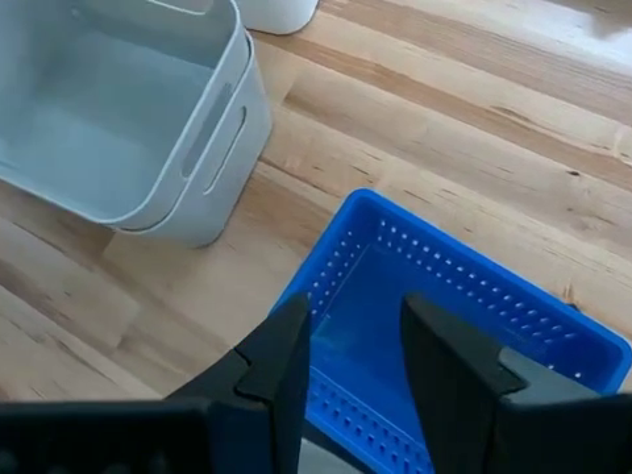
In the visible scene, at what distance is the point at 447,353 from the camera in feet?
0.249

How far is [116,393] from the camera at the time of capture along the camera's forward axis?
0.293m

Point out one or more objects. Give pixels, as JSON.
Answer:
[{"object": "blue basket", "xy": [466, 310]}]

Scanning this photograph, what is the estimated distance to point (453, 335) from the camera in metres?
0.080

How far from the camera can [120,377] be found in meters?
0.295

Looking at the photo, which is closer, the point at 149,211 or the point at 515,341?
the point at 149,211

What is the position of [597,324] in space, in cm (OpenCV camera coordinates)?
(12.9, 4.0, 19.5)

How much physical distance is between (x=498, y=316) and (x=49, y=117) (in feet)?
1.182

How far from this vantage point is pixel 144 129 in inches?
13.42

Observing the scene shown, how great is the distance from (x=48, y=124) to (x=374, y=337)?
30.2cm

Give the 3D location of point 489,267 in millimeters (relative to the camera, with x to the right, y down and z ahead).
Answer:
(85, 15, 209)

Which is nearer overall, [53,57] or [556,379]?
[556,379]

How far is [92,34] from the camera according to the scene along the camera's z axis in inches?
13.32

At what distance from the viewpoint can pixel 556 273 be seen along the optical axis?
27.3 centimetres

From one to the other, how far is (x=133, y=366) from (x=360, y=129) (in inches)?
9.22

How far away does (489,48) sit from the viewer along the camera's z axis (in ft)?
1.040

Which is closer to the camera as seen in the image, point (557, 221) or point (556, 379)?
point (556, 379)

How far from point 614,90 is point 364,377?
26.2 centimetres
